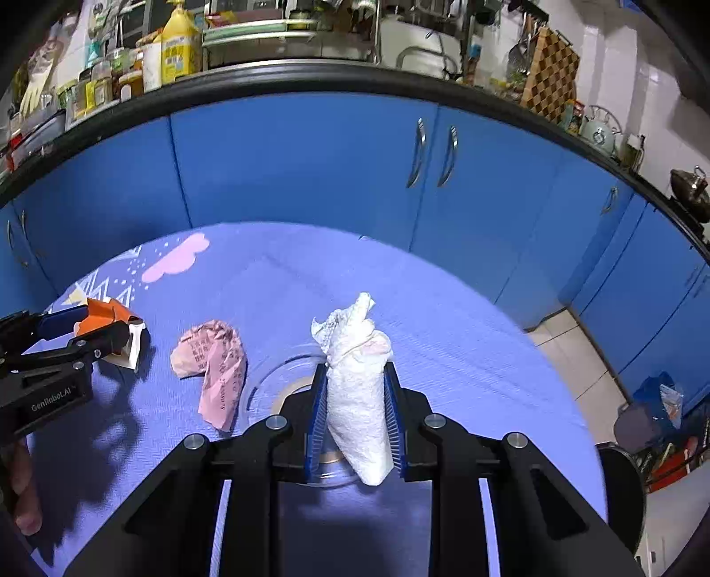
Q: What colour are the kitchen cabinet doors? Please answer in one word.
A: Blue
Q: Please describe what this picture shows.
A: A black gripper holds a crumpled white tissue above a cloth-covered table in a kitchen, with other crumpled items and a second gripper to the left.
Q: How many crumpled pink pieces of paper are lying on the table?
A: There is one crumpled pink piece of paper on the table.
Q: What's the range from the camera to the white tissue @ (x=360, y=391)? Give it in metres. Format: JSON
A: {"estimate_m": 0.108}
